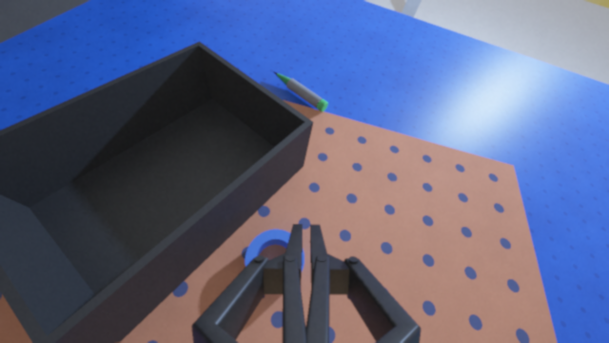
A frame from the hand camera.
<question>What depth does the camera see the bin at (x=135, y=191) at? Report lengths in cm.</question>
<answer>23.3 centimetres</answer>
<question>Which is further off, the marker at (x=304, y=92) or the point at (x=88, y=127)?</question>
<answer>the marker at (x=304, y=92)</answer>
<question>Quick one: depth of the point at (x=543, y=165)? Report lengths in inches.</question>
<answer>12.8 inches</answer>
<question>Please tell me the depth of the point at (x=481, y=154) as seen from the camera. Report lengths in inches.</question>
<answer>12.6 inches</answer>
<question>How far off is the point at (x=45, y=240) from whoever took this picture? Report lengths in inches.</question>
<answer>7.5 inches</answer>
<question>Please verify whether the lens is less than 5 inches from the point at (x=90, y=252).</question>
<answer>no</answer>
